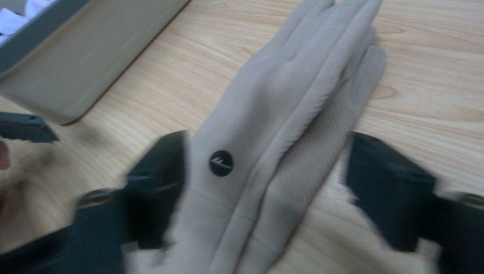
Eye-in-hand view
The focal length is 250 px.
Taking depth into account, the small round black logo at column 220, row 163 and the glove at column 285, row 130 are 2 inches apart.
